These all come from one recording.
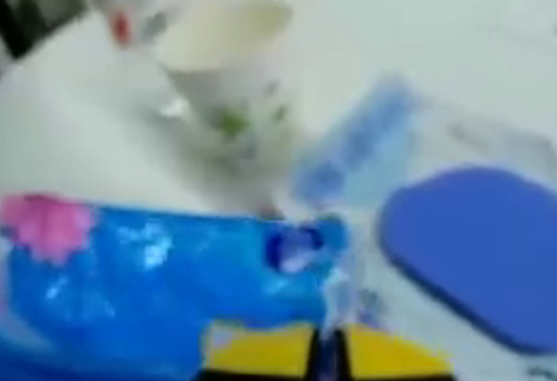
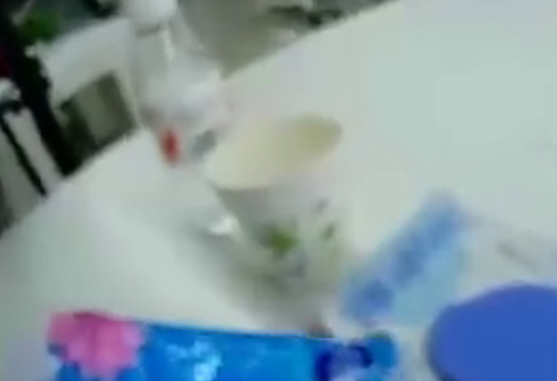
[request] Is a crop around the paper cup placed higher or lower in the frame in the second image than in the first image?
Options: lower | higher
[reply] lower
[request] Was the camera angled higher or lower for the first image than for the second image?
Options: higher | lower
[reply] lower
